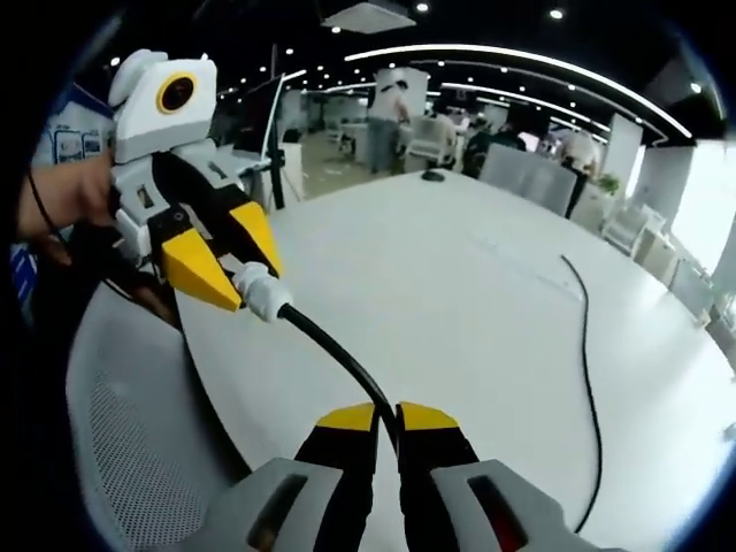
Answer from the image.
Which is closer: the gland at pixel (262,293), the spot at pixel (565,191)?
the gland at pixel (262,293)
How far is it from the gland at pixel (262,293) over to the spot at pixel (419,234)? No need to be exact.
about 48 cm
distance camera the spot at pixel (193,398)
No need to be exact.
about 22 cm
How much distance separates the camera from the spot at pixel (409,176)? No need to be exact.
about 95 cm
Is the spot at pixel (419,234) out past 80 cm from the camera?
no
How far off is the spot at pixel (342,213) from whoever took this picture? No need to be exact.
about 62 cm
